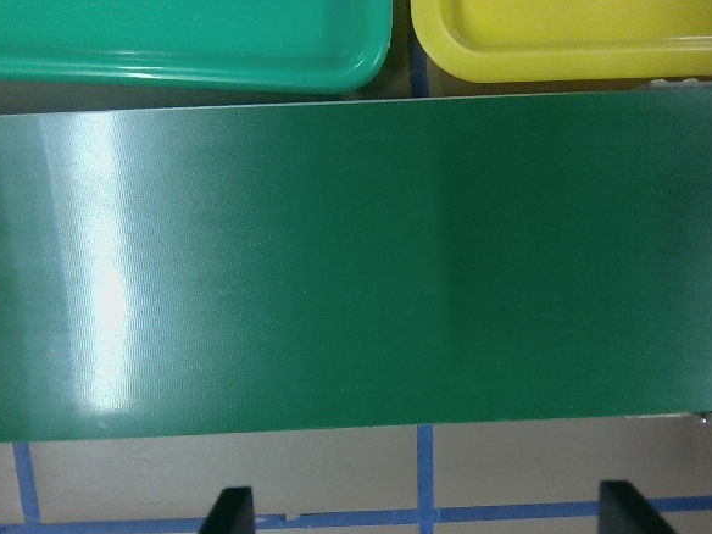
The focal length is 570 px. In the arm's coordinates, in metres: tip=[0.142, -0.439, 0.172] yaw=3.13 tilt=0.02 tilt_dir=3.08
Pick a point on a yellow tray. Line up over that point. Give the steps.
Yellow tray: at (482, 40)
Spot straight below the gripper: (402, 387)
Gap right in the picture ≈ 0.049 m
Gap up in the picture ≈ 0.174 m
Picture right, in the arm's axes = (cos(yaw), sin(yaw)) = (cos(3.13), sin(3.13)) = (-1.000, 0.012)
Picture up, in the arm's axes = (-sin(yaw), cos(yaw)) = (-0.012, -1.000)
Move = gap right * picture right + gap up * picture up = 0.049 * (-1.000, 0.012) + 0.174 * (-0.012, -1.000) = (-0.051, -0.173) m
Target = tip + move = (0.142, -0.439) + (-0.051, -0.173) = (0.091, -0.612) m
Distance to move = sqrt((-0.051)^2 + (-0.173)^2) = 0.180 m
Lined up before the move (within 0.02 m)? 0.180 >= 0.02, so no
